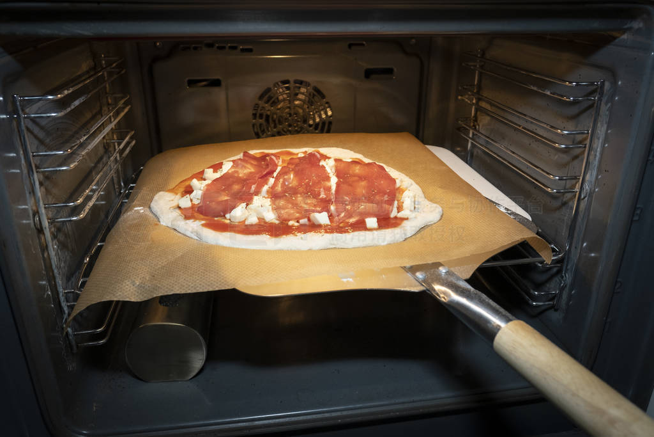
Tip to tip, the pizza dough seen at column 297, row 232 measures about 10.7 inches.
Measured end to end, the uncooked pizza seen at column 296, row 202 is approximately 11.6 inches.
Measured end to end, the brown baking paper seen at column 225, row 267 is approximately 16.1 inches.
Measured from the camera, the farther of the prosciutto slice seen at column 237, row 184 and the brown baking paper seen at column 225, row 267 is the prosciutto slice.
